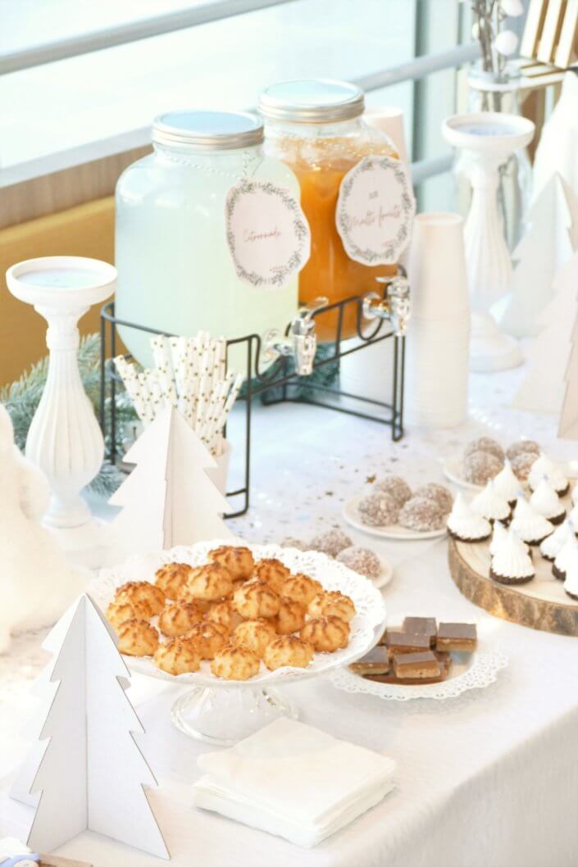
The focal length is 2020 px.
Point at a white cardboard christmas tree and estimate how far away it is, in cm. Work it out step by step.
Location: (89, 745)
Edges: (79, 599), (94, 831)
Apparent size = √((94 − 79)² + (831 − 599)²) = 232 px
True size ≈ 18.2 cm
Depth = focal length × true size / apparent size = 2020 × 18.2 / 232 = 158.5 cm
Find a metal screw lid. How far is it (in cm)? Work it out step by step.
Location: (207, 130)
Edges: (152, 129), (262, 131)
Apparent size = √((262 − 152)² + (131 − 129)²) = 110 px
True size ≈ 11.1 cm
Depth = focal length × true size / apparent size = 2020 × 11.1 / 110 = 203.8 cm
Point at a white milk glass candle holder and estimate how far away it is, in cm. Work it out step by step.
Location: (63, 386)
Edges: (61, 256), (74, 534)
Apparent size = √((74 − 61)² + (534 − 256)²) = 278 px
True size ≈ 27.3 cm
Depth = focal length × true size / apparent size = 2020 × 27.3 / 278 = 198.4 cm
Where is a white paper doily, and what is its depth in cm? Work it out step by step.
Location: (294, 563)
Edges: (88, 592), (383, 617)
Apparent size = √((383 − 88)² + (617 − 592)²) = 296 px
True size ≈ 25.8 cm
Depth = focal length × true size / apparent size = 2020 × 25.8 / 296 = 176.1 cm
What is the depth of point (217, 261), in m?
2.086
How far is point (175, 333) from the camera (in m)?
2.114
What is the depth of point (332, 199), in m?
2.193
